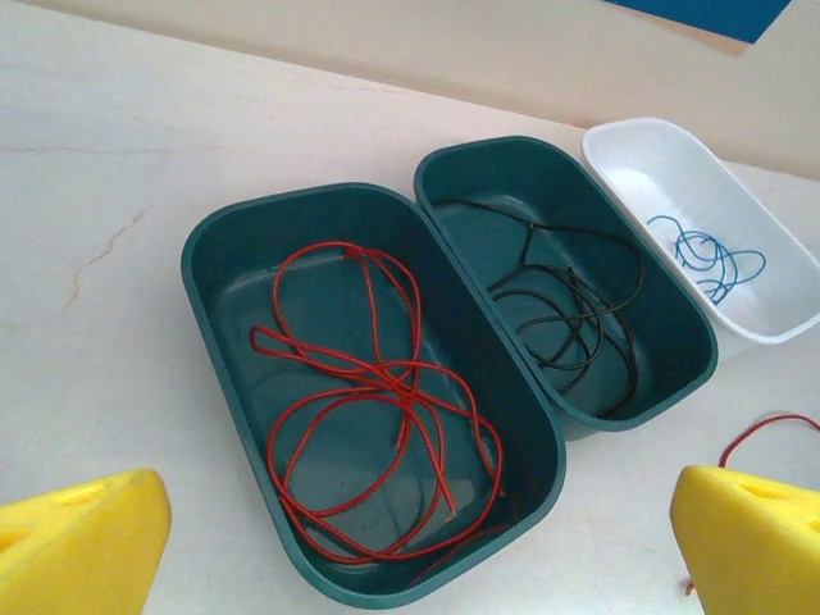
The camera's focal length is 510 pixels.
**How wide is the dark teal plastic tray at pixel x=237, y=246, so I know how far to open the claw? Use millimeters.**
It measures about 162 mm.

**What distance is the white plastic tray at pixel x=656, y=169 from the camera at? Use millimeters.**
The camera is 531 mm from the white plastic tray at pixel x=656, y=169.

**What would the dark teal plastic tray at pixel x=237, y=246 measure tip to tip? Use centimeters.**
It measures roughly 24.2 cm.

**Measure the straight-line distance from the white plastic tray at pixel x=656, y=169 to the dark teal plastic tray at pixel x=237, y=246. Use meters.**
0.437 m or so.

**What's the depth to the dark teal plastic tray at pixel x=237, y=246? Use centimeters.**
About 33.0 cm from the camera.

